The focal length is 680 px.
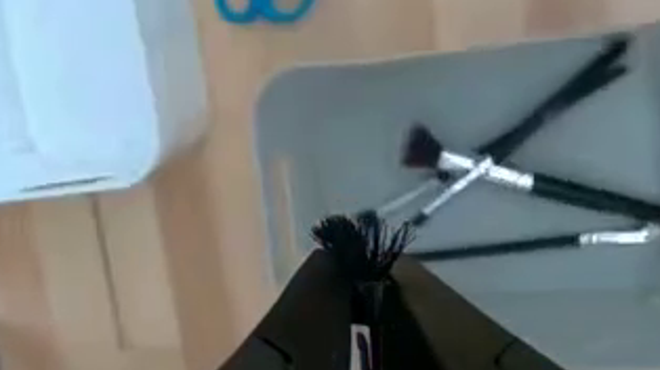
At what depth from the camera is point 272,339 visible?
7.4 centimetres

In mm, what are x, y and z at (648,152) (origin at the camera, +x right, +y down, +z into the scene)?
(155, -16, 338)

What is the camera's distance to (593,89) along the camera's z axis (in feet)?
1.11

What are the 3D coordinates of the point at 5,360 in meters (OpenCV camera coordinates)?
(-0.220, 0.118, 0.453)

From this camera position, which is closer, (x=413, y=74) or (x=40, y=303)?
(x=413, y=74)

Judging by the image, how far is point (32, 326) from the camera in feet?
1.45

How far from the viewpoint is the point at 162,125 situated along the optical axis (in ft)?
1.03

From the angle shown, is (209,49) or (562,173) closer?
(562,173)

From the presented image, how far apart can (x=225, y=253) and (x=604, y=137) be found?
215mm

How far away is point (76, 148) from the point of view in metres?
0.40

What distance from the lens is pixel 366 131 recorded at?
36.8 centimetres

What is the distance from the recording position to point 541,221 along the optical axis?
1.163 ft

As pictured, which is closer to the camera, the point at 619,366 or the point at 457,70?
the point at 619,366

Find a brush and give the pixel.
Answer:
(358, 249)

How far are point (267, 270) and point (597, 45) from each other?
0.699 feet

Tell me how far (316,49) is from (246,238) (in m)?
0.12

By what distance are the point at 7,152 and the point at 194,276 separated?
12.9cm

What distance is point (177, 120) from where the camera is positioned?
335mm
